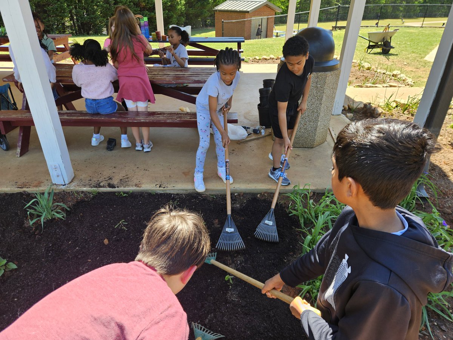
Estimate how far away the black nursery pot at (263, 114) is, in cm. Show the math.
Endpoints: (262, 105), (265, 127)
Real size ≈ 31.1 cm
Size in the image = √((265 − 262)² + (127 − 105)²) = 22 px
Focal length ≈ 300 px
Distance = focal length × real size ÷ size in the image = 300 × 31.1 ÷ 22 = 424.1 cm
